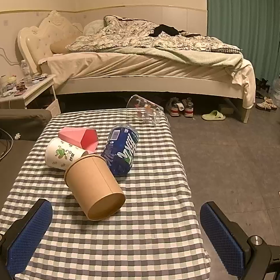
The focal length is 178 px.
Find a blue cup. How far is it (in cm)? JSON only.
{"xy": [121, 150], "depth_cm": 34.9}
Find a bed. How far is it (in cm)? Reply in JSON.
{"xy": [150, 71], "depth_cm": 133.9}
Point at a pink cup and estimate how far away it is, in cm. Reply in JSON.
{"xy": [81, 136], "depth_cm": 39.7}
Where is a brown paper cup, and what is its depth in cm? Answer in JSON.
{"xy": [95, 187], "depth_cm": 26.7}
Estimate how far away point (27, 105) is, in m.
1.053
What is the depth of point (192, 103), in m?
1.539
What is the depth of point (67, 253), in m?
0.246
